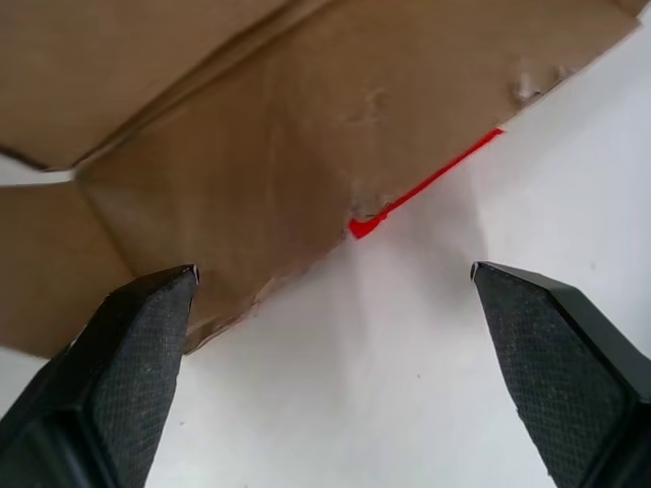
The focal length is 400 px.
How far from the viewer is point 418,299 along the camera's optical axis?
4.49 inches

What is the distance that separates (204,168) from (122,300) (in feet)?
0.142

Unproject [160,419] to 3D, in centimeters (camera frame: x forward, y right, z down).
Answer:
(7.8, -3.1, 3.4)

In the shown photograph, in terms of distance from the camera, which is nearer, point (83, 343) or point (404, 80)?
point (83, 343)

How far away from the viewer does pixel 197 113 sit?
0.105 metres

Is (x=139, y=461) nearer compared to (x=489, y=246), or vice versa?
(x=139, y=461)

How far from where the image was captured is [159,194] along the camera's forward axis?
10.2 cm

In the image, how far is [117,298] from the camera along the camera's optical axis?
2.89 inches

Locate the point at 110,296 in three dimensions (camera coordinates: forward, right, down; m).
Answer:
(0.075, -0.039, 0.010)

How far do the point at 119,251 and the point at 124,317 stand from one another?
3.5cm

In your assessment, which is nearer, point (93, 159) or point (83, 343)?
point (83, 343)

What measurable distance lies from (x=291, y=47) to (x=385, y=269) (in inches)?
2.51

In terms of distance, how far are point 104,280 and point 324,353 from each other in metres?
0.059

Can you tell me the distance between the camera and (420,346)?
113mm

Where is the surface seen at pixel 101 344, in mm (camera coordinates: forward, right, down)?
(63, -34, 16)

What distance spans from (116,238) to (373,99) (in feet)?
0.234

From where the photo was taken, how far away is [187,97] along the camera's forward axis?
0.104 m

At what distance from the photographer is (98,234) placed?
9.6 cm

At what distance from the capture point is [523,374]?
0.263ft

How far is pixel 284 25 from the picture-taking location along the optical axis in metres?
0.098

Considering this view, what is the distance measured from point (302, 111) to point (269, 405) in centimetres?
7.8
